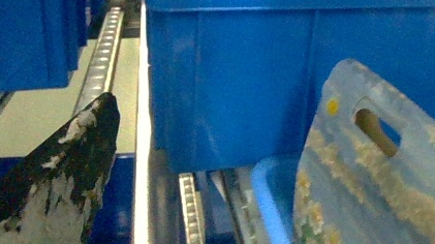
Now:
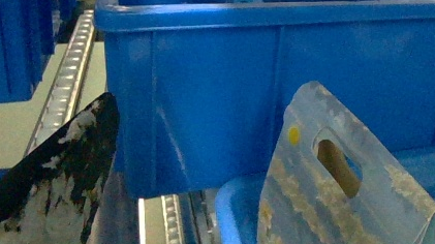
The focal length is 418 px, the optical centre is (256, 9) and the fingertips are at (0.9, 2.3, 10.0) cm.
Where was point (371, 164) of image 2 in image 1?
[410, 125]
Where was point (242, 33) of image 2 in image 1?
[280, 17]
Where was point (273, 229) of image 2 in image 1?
[311, 196]
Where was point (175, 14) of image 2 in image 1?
out of view
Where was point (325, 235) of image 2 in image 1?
[365, 194]
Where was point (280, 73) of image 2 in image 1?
[314, 58]
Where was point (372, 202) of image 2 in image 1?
[411, 158]
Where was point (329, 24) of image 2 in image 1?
[360, 10]
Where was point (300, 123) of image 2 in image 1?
[338, 95]
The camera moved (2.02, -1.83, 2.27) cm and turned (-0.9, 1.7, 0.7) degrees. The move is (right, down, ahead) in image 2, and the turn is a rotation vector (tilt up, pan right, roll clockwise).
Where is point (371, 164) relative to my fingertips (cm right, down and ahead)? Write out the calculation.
Match in image 1: (410, 125)
Lens distortion: small
Corrected for the turn = (410, 125) rotated by (0.9, -1.7, -0.7) degrees = (397, 115)
Disparity in y = 115 - 164 = -49 px
Pixels from centre = 115 - 9 = 106 px
Depth = (focal length * move down - pixels from centre * move ahead) / disparity = (418 * (-1.83) - 106 * 2.27) / (-49) = (-764.94 - 240.62) / (-49) = -1005.56 / (-49) = 20.5 cm
Right of the camera = (x - centre x) * depth / focal length = (371 - 256) * 20.5 / 418 = 5.6 cm
Down from the camera = (y - centre y) * depth / focal length = (164 - 9) * 20.5 / 418 = 7.6 cm
From the fingertips = (right, down, depth) - fingertips = (5.6, 7.6, 20.5) - (0.9, 2.3, 10.0) = (4.7, 5.3, 10.5) cm
Between the fingers? no
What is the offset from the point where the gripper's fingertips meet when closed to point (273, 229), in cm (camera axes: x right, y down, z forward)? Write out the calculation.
Match in image 1: (311, 196)
Lens distortion: small
Corrected for the turn = (311, 196) rotated by (0.9, -1.7, -0.7) degrees = (300, 187)
Disparity in y = 187 - 229 = -42 px
Pixels from centre = 187 - 9 = 178 px
Depth = (focal length * move down - pixels from centre * move ahead) / disparity = (418 * (-1.83) - 178 * 2.27) / (-42) = (-764.94 - 404.06) / (-42) = -1169 / (-42) = 27.8 cm
Right of the camera ~ 1.1 cm
Down from the camera ~ 14.8 cm
From the fingertips = (right, down, depth) - fingertips = (1.1, 14.8, 27.8) - (0.9, 2.3, 10.0) = (0.2, 12.5, 17.8) cm
Between the fingers? no
